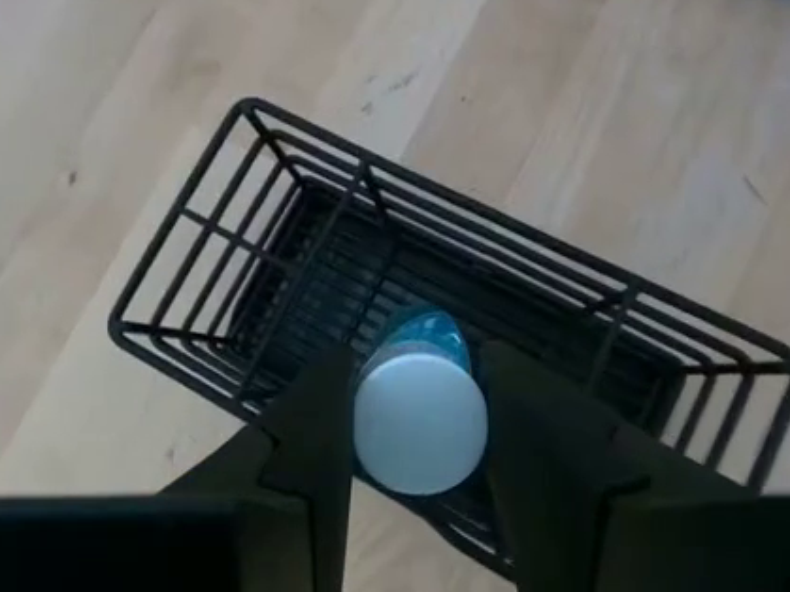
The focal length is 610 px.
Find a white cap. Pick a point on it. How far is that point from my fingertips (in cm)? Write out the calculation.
Where the fingertips would meet: pixel (410, 365), depth ≈ 11.0 cm
White cap: pixel (417, 404), depth ≈ 9.5 cm
Forward = object depth − fingertip depth = 9.5 − 11.0 = -1.5 cm
Right of the fingertips ≈ 0.0 cm
Down from the fingertips ≈ 0.4 cm
Total distance = √(forward² + right² + down²) = √((-1.5)² + 0.0² + 0.4²) = 1.6 cm
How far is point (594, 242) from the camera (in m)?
0.241
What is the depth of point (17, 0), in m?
0.304
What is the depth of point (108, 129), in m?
0.283
